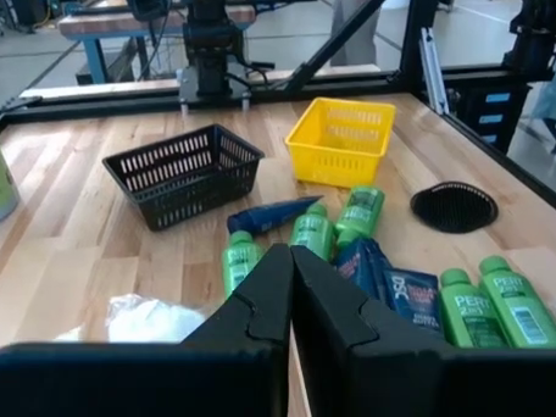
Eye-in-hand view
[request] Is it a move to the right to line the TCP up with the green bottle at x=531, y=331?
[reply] yes
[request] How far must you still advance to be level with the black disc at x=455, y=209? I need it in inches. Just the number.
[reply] 11.9
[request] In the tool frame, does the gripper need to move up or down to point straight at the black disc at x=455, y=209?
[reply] down
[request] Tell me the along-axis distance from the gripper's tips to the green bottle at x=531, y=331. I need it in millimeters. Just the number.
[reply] 131
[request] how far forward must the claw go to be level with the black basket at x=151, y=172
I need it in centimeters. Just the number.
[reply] 37.1
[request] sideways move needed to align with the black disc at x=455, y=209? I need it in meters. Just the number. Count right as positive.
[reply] 0.205
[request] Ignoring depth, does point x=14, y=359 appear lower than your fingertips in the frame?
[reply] yes
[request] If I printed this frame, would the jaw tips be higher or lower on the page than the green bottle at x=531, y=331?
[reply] higher
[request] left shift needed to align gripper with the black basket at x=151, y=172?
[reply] yes
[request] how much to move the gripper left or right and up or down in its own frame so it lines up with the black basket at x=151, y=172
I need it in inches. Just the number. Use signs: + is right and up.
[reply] [-5.5, -3.0]
